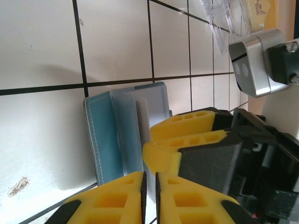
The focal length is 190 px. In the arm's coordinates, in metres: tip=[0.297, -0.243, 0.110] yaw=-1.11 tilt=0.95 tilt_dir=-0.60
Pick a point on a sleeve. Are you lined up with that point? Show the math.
Sleeve: at (142, 116)
Spot straight below the gripper: (60, 148)
Gap right in the picture: about 0.049 m
Gap up in the picture: about 0.027 m
Picture right, in the arm's axes = (cos(yaw), sin(yaw)) = (cos(-1.11), sin(-1.11)) = (0.445, -0.896)
Picture up, in the arm's axes = (-sin(yaw), cos(yaw)) = (0.896, 0.445)
Move = gap right * picture right + gap up * picture up = 0.049 * (0.445, -0.896) + 0.027 * (0.896, 0.445) = (0.046, -0.032) m
New position = tip + move = (0.297, -0.243) + (0.046, -0.032) = (0.343, -0.275) m
Distance to move = sqrt(0.046^2 + (-0.032)^2) = 0.056 m
Lined up (within 0.02 m)? 0.056 >= 0.02, so no
